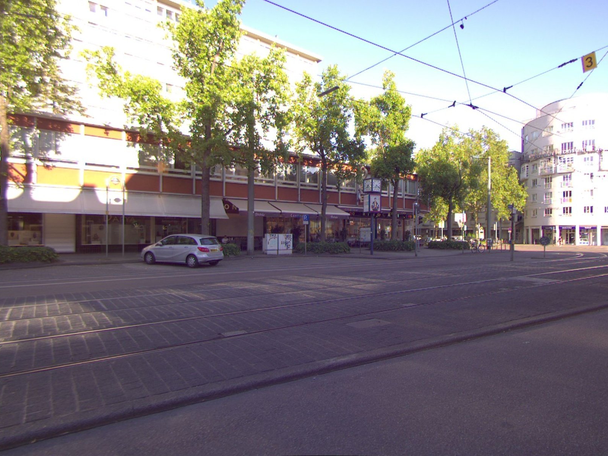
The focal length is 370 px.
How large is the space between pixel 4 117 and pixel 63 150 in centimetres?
303

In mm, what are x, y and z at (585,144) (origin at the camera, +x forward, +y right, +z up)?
(61086, 48117, 13679)

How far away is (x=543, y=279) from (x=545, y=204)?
67173mm

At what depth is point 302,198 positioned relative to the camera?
32.9m

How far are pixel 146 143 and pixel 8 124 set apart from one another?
707cm

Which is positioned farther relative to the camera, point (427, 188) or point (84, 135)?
point (427, 188)

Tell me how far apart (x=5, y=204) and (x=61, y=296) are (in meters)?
16.9

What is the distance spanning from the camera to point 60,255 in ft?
70.7

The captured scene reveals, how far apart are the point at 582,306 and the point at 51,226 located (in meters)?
27.8

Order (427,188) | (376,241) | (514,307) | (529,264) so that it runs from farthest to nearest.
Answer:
(427,188) > (376,241) > (529,264) > (514,307)

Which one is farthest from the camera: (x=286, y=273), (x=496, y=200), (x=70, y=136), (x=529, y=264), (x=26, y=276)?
(x=496, y=200)

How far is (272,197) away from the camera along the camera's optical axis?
31.2m

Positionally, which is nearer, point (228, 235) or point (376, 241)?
point (228, 235)

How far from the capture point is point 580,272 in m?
12.6

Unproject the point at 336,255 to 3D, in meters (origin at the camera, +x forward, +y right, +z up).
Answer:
(24.62, 2.16, -1.77)

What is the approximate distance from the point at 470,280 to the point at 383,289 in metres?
3.40

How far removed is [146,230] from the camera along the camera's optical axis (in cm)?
3073

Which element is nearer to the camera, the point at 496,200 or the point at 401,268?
the point at 401,268

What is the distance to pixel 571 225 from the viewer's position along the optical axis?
6538 centimetres

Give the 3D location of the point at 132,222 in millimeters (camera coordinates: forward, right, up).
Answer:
(32303, -14337, 435)

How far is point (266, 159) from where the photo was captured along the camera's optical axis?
23491mm

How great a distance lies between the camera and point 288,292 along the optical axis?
345 inches

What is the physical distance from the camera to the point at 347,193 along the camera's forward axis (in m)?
35.8
